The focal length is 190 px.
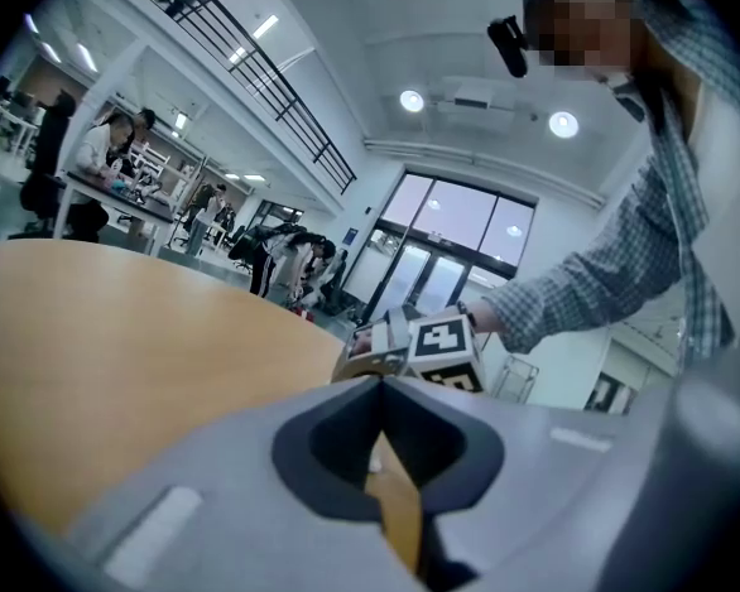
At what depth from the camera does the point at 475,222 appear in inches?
116.88

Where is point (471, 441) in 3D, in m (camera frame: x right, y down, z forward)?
(0.034, 0.049, 0.051)

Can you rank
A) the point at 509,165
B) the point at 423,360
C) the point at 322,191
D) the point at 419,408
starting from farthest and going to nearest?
1. the point at 322,191
2. the point at 509,165
3. the point at 423,360
4. the point at 419,408

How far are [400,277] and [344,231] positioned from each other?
1.379 meters

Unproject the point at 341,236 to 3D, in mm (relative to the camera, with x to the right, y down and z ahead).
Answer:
(-540, -1126, 3479)

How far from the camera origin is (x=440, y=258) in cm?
320.6

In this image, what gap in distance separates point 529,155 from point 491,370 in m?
3.585

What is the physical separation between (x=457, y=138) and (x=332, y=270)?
3.393 metres

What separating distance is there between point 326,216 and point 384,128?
2207mm

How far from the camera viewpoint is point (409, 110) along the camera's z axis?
240.7cm

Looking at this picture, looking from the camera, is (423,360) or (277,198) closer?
(423,360)

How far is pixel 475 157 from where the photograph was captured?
2590 millimetres

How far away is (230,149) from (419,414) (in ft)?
14.634

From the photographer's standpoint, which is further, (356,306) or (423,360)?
(356,306)

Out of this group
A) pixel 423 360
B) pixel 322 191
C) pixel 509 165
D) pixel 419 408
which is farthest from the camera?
pixel 322 191

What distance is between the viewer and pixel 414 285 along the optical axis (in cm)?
329.5

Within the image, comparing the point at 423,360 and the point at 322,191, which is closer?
the point at 423,360

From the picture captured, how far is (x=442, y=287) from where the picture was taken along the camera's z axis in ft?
10.367

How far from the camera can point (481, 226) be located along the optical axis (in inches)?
115.21

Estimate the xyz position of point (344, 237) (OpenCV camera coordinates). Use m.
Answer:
(-0.488, -1.093, 3.458)

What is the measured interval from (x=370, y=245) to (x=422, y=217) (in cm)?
110.6

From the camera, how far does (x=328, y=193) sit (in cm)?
337.9

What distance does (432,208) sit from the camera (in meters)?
3.255
